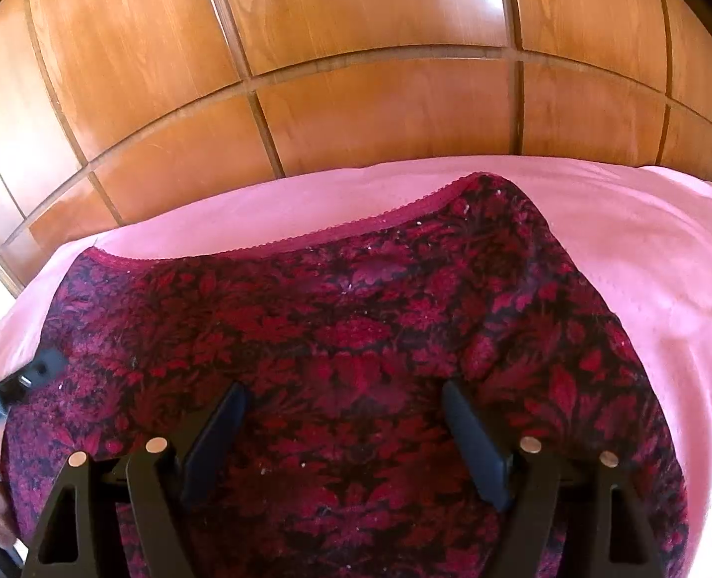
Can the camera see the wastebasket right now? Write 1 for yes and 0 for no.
0
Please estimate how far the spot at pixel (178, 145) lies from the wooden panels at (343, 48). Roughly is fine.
It comes to 29 centimetres.
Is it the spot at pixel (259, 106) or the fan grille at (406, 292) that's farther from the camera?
I don't see any fan grille in this image.
